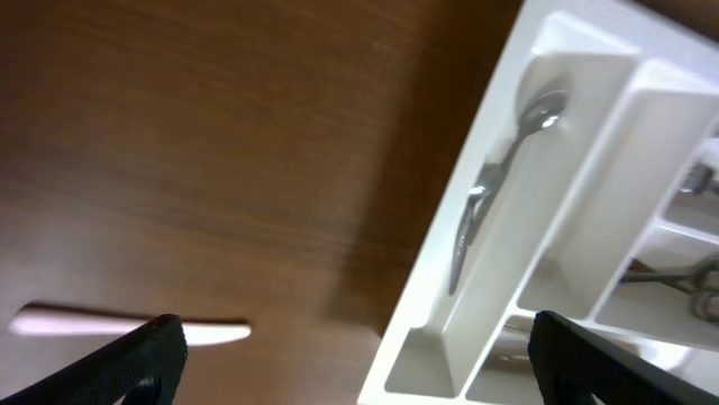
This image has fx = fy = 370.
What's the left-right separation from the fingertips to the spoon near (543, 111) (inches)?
Looks like 5.3 inches right.
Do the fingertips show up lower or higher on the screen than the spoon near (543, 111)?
In the frame, the fingertips appear lower than the spoon near (543, 111).
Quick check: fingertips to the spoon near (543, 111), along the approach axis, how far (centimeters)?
About 19.8 centimeters.
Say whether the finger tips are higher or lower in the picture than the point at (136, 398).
The finger tips are higher in the picture.
